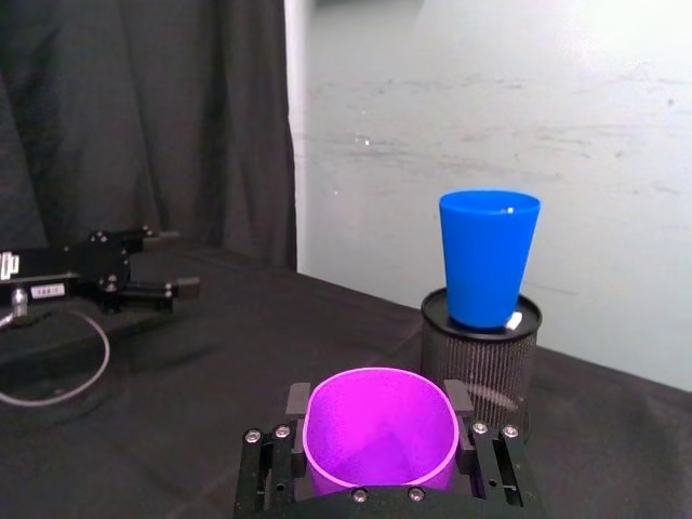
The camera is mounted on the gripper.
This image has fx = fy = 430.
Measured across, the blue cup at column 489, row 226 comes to 5 centimeters.
